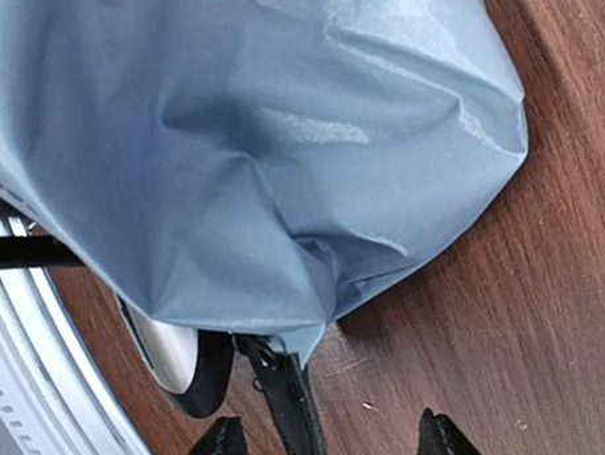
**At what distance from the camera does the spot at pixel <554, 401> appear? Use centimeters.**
Estimated at 13.3 centimeters.

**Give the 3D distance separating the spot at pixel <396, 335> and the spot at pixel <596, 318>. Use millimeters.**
67 millimeters

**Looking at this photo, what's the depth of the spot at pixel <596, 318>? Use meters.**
Estimated at 0.122 meters.

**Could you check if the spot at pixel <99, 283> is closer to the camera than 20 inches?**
Yes

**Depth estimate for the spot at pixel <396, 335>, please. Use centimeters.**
Roughly 14.4 centimeters from the viewpoint.

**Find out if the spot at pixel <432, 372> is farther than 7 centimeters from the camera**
Yes

